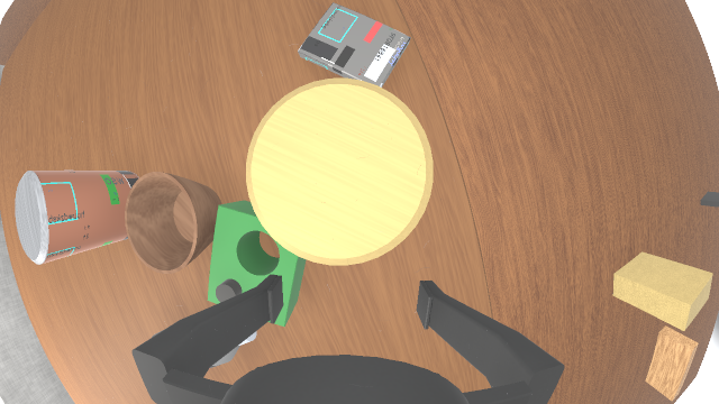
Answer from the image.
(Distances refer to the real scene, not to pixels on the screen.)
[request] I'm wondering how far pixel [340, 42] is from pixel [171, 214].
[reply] 20.0 cm
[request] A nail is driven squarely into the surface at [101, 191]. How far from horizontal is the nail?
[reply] 0 deg
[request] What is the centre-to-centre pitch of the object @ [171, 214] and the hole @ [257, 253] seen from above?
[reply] 7.4 cm
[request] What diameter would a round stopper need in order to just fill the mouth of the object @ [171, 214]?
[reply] 6.6 cm
